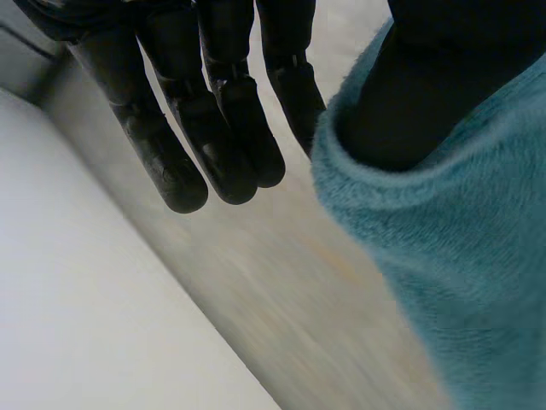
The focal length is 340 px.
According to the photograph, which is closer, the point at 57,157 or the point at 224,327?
the point at 224,327

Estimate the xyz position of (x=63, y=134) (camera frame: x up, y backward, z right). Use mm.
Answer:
(251, -1137, -720)

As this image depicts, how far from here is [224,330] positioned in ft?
1.93

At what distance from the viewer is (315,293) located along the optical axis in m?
0.53

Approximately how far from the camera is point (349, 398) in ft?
1.52

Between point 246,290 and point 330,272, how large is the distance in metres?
0.16

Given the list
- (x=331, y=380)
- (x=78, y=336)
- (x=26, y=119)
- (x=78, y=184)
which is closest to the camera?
(x=78, y=336)

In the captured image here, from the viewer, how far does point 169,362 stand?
426 mm

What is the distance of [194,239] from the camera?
0.69m

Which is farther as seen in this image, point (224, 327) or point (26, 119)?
point (26, 119)

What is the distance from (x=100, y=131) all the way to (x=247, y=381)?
86.8cm

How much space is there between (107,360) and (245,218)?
0.34 m

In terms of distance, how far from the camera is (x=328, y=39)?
26.80 inches

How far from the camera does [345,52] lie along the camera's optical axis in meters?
0.65

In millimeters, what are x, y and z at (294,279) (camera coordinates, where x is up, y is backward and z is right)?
(-119, -556, 35)

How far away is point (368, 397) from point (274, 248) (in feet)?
0.87

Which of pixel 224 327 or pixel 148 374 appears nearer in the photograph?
pixel 148 374

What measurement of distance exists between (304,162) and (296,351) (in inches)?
12.70

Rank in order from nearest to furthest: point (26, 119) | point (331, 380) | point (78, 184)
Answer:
point (331, 380)
point (78, 184)
point (26, 119)

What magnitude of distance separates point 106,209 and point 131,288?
33.1 centimetres

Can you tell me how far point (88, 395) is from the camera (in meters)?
0.31

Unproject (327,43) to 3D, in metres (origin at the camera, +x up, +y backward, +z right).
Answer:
(0.336, -0.679, 0.109)

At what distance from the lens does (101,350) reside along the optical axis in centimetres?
37.0
